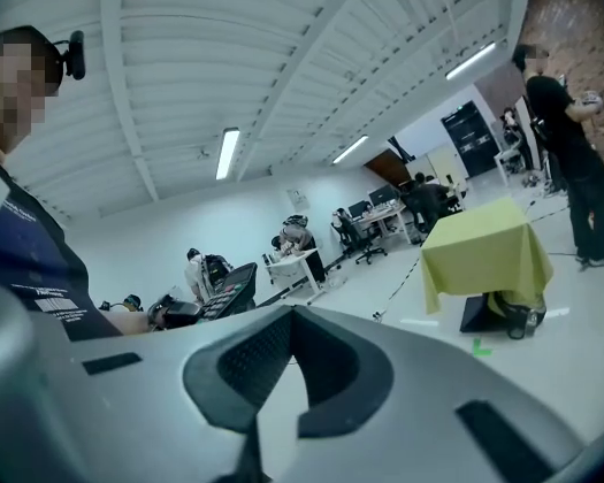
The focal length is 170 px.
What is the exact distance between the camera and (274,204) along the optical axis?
12.439ft

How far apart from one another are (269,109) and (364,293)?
8.942 ft

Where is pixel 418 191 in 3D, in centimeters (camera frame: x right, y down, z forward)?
(169.0, -69.1, 219.9)

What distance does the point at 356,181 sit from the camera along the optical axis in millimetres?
5455

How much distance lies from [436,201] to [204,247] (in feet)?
12.78

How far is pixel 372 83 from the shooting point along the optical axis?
1.96m

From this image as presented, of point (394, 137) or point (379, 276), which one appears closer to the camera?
point (379, 276)

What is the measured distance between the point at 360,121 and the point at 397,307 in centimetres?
381.2

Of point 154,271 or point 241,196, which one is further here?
point 241,196

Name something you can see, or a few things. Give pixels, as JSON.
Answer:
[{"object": "table", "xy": [486, 252]}]

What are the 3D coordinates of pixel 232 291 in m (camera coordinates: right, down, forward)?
(-0.101, 0.075, 0.242)

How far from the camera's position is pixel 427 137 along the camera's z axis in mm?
5216

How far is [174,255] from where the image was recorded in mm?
2597

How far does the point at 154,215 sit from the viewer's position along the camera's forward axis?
8.272 feet

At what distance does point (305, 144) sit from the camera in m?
3.49

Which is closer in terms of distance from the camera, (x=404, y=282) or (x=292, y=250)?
(x=404, y=282)

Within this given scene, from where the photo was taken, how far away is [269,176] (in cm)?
389.6

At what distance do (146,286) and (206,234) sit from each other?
4.607 ft
